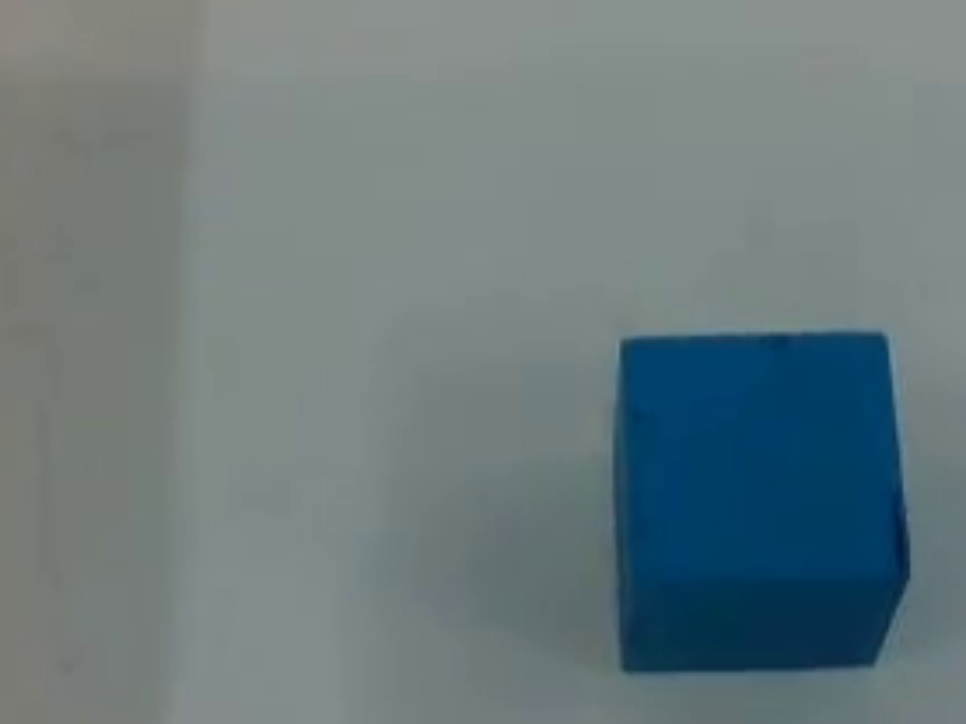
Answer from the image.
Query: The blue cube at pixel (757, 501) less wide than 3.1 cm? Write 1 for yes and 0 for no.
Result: 0
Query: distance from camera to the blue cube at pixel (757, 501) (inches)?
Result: 14.8 in
